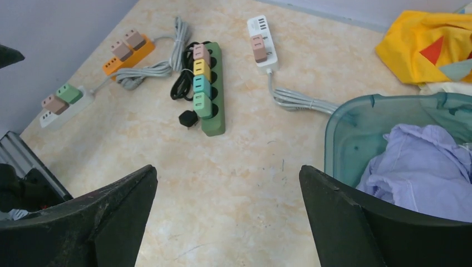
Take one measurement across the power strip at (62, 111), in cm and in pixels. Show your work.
Real size ≈ 16.3 cm
Endpoints: (42, 127), (89, 92)
Size in pixels = √((89 − 42)² + (127 − 92)²) = 59 px
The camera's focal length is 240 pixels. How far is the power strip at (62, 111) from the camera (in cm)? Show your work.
Distance from the camera = focal length × real size ÷ size in pixels = 240 × 16.3 ÷ 59 = 66.3 cm
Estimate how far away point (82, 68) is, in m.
0.770
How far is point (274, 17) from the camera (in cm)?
62.9
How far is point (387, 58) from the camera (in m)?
0.478
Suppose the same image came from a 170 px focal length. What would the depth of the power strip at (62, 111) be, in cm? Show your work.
Distance from the camera = focal length × real size ÷ size in pixels = 170 × 16.3 ÷ 59 = 47.0 cm
